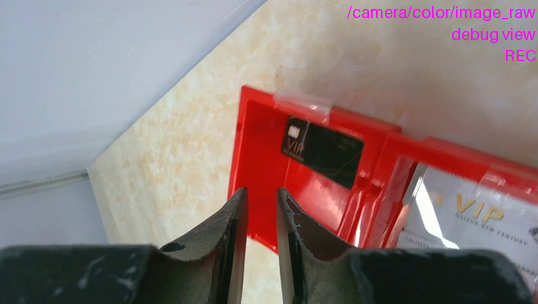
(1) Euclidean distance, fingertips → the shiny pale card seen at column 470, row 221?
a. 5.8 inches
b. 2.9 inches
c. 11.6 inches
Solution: a
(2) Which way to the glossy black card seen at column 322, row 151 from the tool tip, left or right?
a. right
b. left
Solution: a
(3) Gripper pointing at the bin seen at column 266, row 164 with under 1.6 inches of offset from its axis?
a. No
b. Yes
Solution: a
